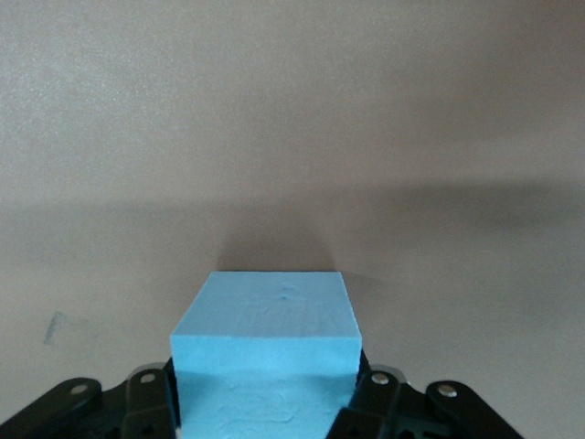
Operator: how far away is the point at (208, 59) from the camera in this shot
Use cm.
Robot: About 14.9 cm
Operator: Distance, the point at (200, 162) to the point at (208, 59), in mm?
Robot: About 43 mm
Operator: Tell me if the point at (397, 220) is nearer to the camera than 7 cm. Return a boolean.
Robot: False
